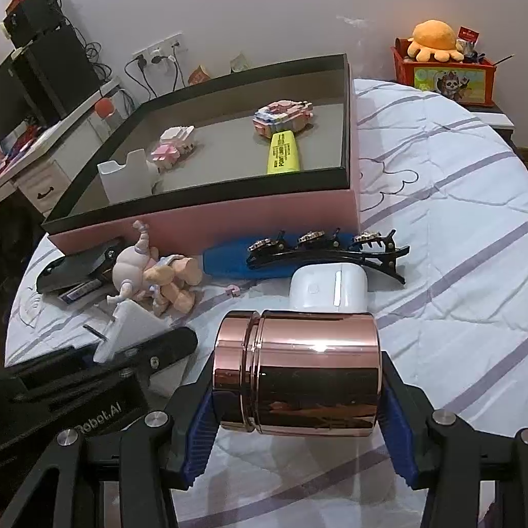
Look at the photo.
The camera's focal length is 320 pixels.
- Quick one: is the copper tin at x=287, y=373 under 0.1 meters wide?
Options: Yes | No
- Yes
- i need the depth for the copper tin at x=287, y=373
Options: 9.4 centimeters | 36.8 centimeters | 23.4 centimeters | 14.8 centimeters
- 9.4 centimeters
